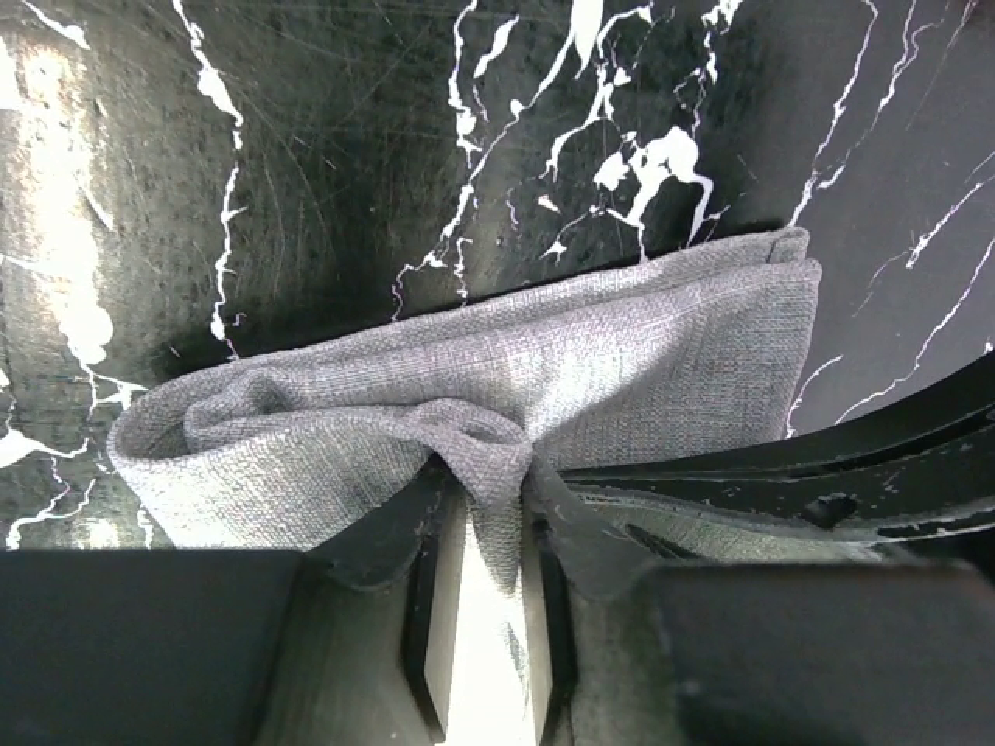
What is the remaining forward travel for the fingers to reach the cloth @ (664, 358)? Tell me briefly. About 1.6 cm, forward only.
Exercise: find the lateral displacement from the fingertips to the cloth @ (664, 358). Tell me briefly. Best guess: 4.1 cm to the right.
